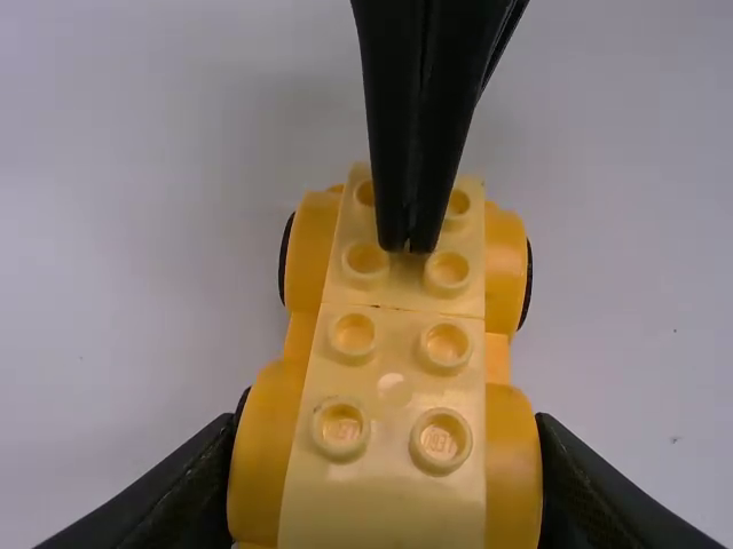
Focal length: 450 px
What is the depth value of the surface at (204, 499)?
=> 7.5 centimetres.
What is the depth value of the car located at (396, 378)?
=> 7.6 centimetres.
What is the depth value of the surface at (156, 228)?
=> 14.2 centimetres.
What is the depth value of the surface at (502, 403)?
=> 8.2 centimetres.
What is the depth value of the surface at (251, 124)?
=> 16.8 centimetres.
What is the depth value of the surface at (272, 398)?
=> 8.0 centimetres.
